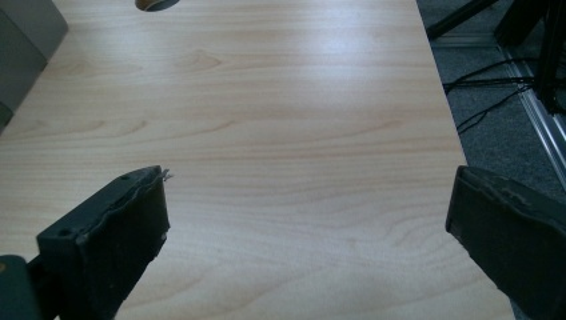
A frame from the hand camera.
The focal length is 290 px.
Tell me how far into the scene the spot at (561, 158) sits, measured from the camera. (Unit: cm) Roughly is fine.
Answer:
About 84 cm.
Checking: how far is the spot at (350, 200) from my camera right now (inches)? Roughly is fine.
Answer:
About 7 in.
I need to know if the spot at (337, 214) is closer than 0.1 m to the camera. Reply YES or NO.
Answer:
NO.
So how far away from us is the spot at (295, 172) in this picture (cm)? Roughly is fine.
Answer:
About 18 cm.
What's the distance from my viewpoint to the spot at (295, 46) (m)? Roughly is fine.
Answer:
About 0.24 m.
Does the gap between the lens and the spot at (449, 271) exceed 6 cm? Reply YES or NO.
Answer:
YES.
